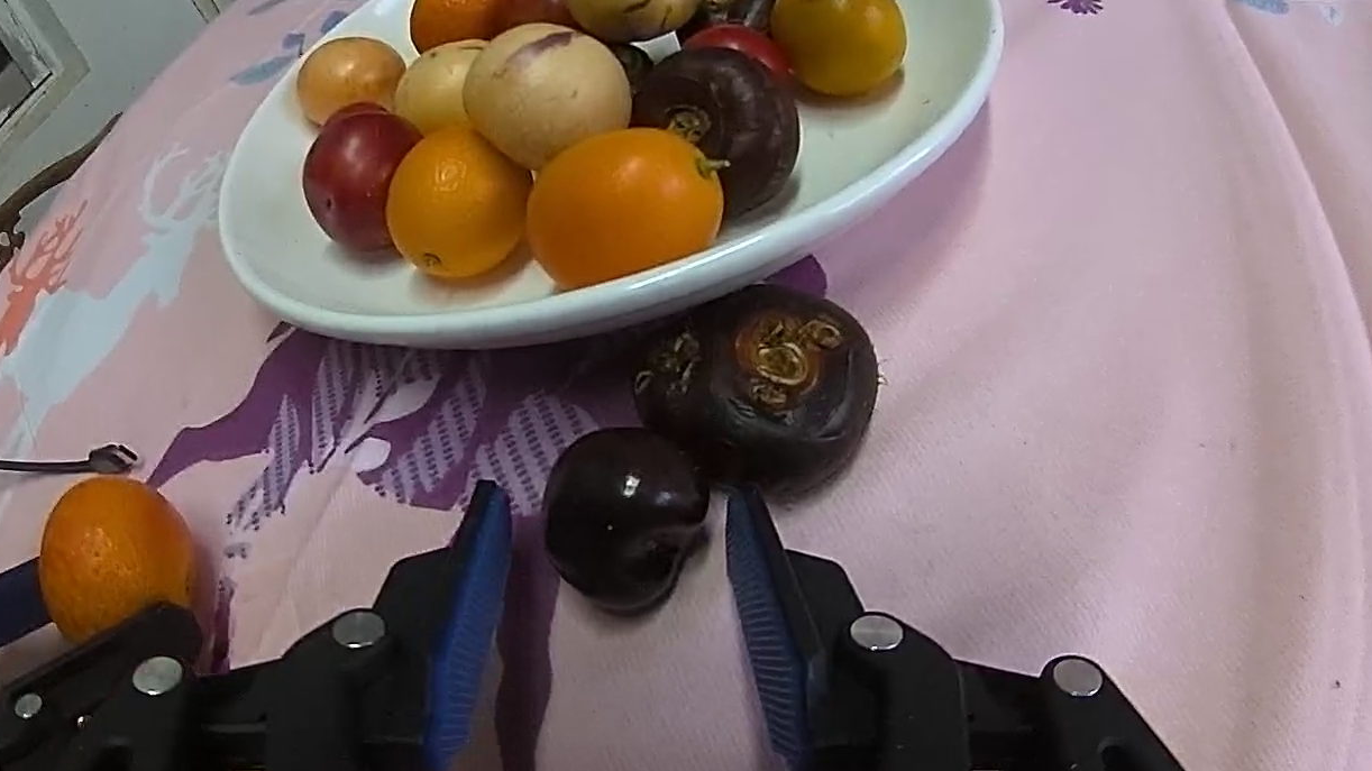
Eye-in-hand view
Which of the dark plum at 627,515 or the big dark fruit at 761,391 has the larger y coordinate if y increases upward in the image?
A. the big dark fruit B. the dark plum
A. the big dark fruit
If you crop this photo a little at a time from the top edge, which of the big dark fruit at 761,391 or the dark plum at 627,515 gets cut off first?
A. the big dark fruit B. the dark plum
A. the big dark fruit
